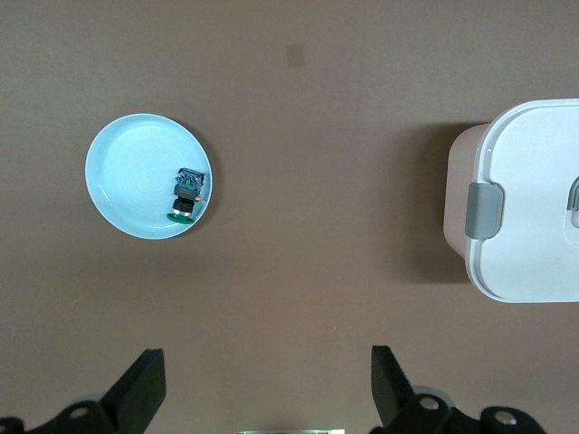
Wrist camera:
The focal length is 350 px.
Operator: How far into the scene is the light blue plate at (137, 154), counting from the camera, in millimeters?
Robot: It's roughly 518mm from the lens.
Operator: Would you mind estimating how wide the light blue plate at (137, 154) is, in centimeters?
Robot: Maybe 18.6cm.
